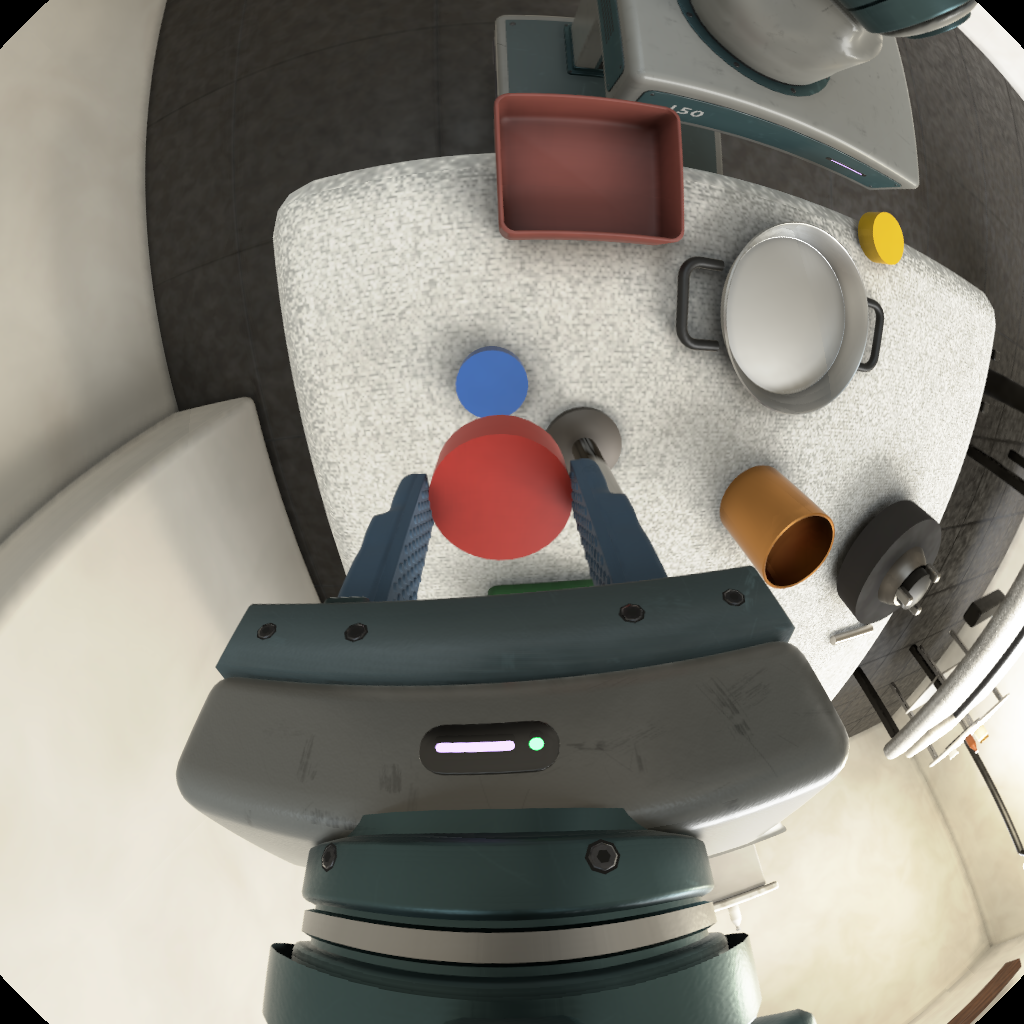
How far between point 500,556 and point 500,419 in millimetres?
56

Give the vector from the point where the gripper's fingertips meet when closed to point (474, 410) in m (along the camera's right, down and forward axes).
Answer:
(-0.025, -0.071, 0.157)

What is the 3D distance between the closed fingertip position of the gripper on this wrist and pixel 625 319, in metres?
0.226

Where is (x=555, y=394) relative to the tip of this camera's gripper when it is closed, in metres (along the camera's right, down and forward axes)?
(0.041, -0.089, 0.175)

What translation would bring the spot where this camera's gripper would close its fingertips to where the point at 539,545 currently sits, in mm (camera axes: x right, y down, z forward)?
(16, 23, 7)

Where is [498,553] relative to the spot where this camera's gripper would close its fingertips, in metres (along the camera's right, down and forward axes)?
(-0.001, 0.027, 0.009)

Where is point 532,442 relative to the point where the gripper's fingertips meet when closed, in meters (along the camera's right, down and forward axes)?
(0.012, -0.015, -0.017)

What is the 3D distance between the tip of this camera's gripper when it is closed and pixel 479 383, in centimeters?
17.2

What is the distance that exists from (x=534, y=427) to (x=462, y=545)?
0.056 m

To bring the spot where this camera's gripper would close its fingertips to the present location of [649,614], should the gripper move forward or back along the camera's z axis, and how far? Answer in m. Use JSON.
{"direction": "back", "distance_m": 0.094}

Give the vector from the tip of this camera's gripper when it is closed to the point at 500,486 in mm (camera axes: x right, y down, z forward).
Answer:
(0, 0, -8)

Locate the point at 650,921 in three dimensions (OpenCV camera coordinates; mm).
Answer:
(14, 42, 26)

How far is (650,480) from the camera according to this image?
0.385m

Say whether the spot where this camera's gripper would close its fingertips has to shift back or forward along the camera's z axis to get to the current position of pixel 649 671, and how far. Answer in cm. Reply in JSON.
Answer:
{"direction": "back", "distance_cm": 10.4}

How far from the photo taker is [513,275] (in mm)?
285

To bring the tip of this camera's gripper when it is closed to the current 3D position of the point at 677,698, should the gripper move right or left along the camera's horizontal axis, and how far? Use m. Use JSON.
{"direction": "right", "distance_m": 0.029}

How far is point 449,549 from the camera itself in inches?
16.41

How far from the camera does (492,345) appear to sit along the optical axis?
0.314 m

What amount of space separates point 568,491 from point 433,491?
51mm

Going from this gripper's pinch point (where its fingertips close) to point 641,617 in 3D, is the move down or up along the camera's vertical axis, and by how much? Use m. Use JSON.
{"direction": "down", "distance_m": 0.028}
